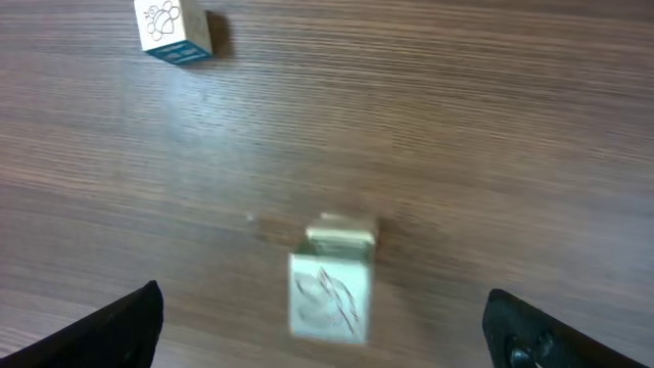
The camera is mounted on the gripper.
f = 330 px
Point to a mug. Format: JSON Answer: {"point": null}
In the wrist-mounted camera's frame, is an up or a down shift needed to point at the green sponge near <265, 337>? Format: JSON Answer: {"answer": null}
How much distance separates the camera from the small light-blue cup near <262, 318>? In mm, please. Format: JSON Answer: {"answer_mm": null}
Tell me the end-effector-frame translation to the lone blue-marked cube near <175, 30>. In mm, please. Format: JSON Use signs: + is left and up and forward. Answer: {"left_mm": 86, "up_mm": 73, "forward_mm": 136}
